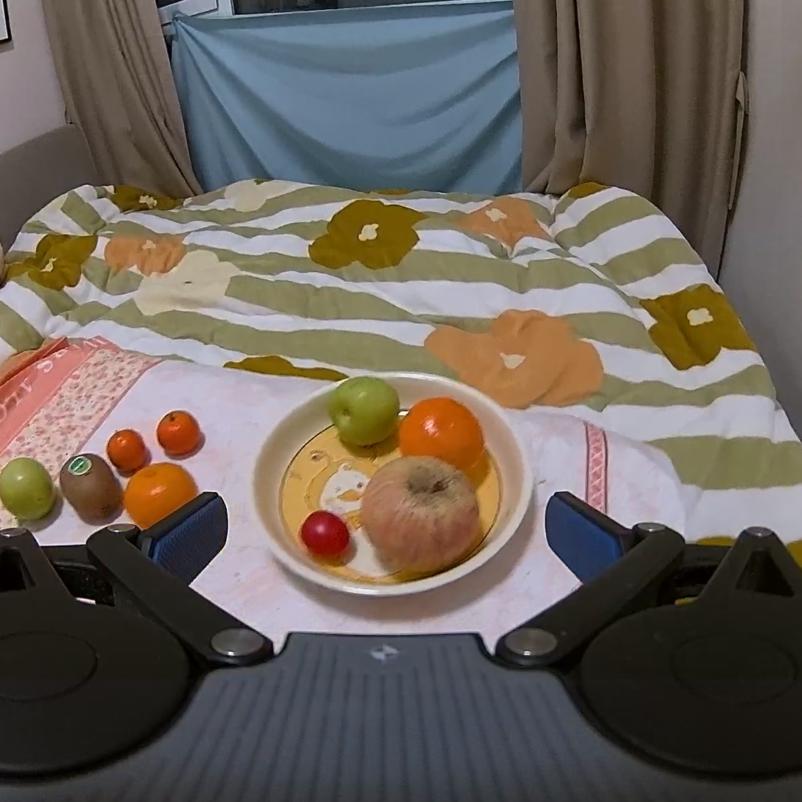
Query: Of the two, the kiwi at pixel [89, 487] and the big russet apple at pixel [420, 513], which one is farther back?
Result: The kiwi is deeper.
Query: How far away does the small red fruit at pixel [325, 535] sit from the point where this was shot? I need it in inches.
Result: The small red fruit at pixel [325, 535] sits about 12.1 in away.
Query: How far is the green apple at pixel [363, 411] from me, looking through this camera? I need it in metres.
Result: Roughly 0.372 m.
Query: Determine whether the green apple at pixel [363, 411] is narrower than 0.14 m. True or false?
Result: True
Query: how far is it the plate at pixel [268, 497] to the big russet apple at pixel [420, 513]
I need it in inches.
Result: It comes to 5.1 in.
